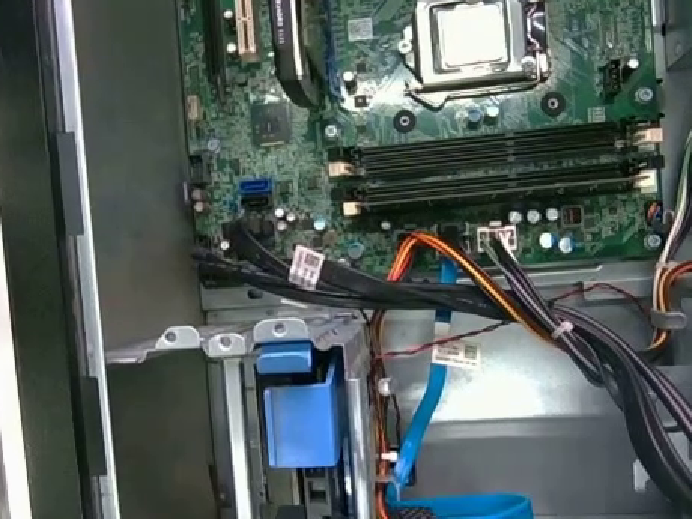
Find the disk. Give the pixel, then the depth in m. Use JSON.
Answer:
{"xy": [303, 426], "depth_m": 0.185}

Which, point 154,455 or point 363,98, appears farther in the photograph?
point 363,98

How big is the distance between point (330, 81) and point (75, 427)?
214mm

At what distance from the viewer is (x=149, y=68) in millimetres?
283

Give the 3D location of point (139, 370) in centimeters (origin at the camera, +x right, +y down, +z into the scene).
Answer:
(-8.9, 4.8, 24.9)

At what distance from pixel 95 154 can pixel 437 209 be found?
176 millimetres

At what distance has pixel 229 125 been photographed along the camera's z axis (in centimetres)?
33.5

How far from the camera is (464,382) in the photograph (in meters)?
0.336

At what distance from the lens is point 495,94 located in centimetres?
31.9

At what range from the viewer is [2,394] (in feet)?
1.209

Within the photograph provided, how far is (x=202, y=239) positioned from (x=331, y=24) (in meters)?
0.135

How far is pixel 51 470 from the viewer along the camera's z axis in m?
0.175

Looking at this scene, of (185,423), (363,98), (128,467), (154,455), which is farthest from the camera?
(363,98)

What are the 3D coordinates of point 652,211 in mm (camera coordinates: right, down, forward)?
(151, -23, 305)

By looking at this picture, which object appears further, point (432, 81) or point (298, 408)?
point (432, 81)

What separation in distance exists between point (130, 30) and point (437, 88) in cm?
15.4

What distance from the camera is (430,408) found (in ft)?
0.901

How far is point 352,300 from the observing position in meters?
0.265
